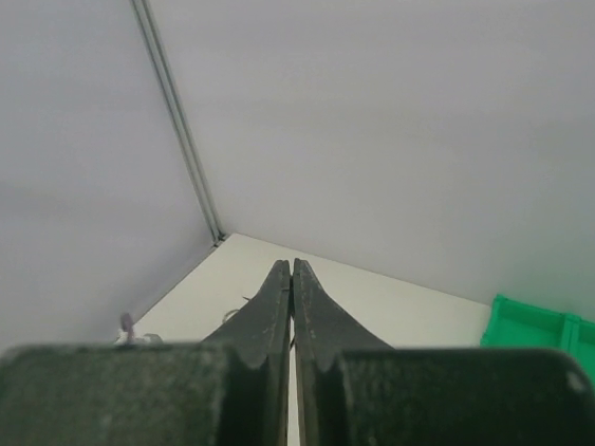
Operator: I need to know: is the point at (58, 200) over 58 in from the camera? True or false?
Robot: false
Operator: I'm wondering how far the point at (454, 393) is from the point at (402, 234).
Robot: approx. 33.8 in
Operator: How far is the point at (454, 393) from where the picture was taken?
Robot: approx. 1.2 in
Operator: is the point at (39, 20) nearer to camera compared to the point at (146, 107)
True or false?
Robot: true
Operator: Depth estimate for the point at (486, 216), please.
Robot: approx. 28.9 in
